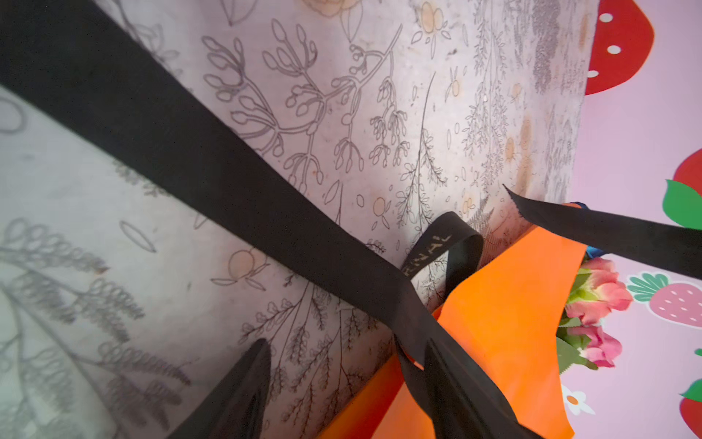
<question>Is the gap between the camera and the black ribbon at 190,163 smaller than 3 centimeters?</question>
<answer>No</answer>
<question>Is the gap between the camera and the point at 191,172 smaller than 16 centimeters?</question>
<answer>Yes</answer>
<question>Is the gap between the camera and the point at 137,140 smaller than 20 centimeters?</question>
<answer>Yes</answer>
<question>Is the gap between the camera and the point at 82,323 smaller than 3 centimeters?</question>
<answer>No</answer>
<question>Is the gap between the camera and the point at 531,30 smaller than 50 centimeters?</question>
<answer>Yes</answer>
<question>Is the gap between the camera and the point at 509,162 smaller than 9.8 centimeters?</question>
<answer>No</answer>
